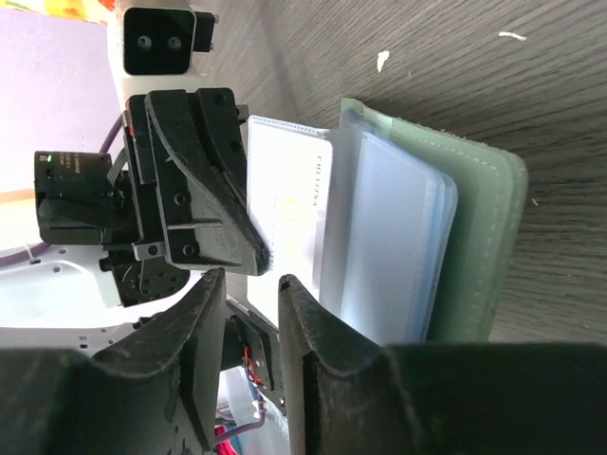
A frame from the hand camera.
Identify whether the green cover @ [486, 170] is left or right of the gripper in the image.
right
how much to nudge the hand left or right for the white card
right by 15 mm
How far is the white card in front of your fingers, counting only the direction they point?
about 40 mm
